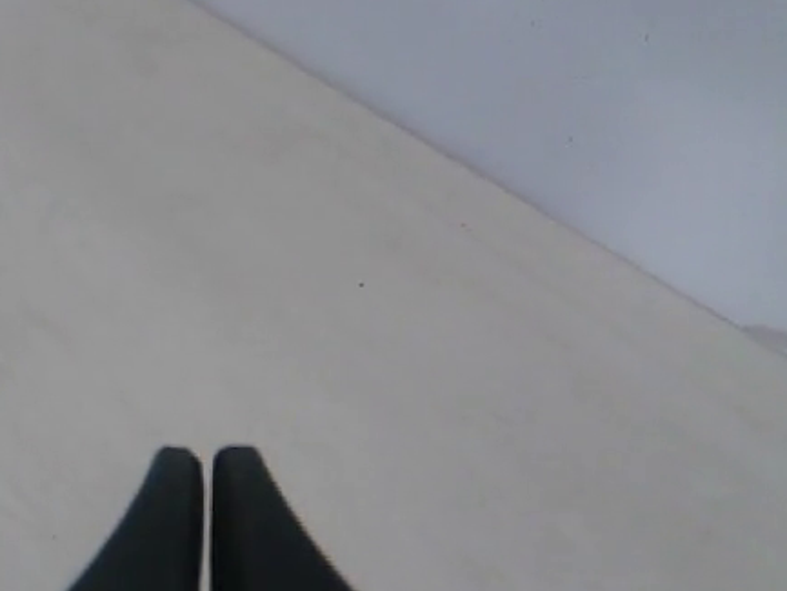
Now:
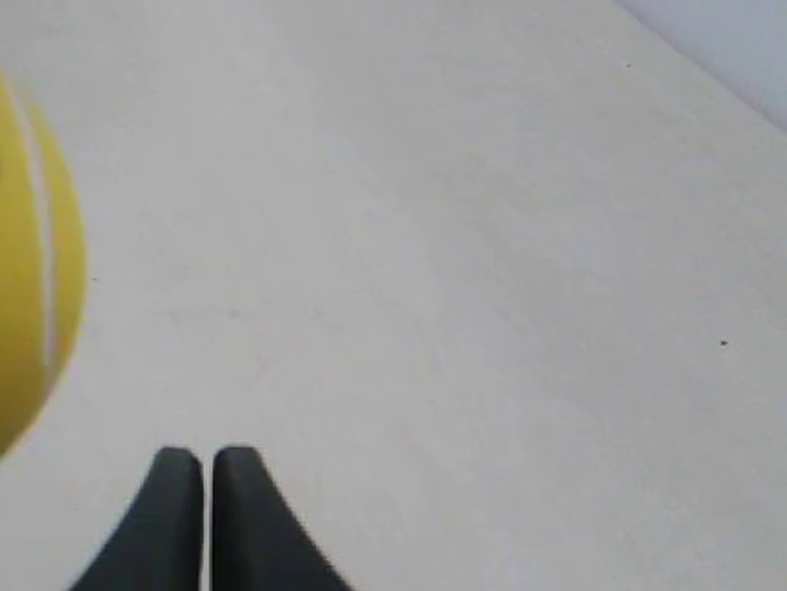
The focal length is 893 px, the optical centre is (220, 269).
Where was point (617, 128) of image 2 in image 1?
[280, 146]
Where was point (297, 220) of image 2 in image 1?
[24, 254]
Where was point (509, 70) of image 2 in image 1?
[193, 113]
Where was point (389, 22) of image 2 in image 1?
[90, 89]
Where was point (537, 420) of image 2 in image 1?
[231, 367]
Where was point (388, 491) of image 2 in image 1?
[116, 441]
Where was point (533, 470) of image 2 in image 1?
[230, 403]
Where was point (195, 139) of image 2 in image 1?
out of view
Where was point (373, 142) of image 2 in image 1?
[84, 184]
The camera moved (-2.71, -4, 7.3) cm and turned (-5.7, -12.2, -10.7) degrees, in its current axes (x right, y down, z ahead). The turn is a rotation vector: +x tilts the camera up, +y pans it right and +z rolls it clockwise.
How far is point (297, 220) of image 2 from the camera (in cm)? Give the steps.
In image 1: (24, 254)
Lens distortion: small
With the camera's turn undone = (24, 254) rotated by (5.7, 12.2, 10.7) degrees = (230, 148)
Shift in y = 148 − 220 = -72 px
Pixels from centre = 148 − 269 = -121 px
Depth = (focal length × move down − pixels from centre × move ahead) / shift = (893 × (-4) − (-121) × 7.3) / (-72) = (-3572 − (-883.3)) / (-72) = -2688.7 / (-72) = 37.3 cm
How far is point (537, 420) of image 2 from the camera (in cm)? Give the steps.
In image 1: (231, 367)
Lens distortion: small
With the camera's turn undone = (231, 367) rotated by (5.7, 12.2, 10.7) degrees = (412, 298)
Shift in x = 412 − 537 = -125 px
Pixels from centre = 412 − 220 = 192 px
Depth = (focal length × move right − pixels from centre × move ahead) / shift = (893 × (-2.71) − 192 × 7.3) / (-125) = (-2420.03 − 1401.6) / (-125) = -3821.63 / (-125) = 30.6 cm
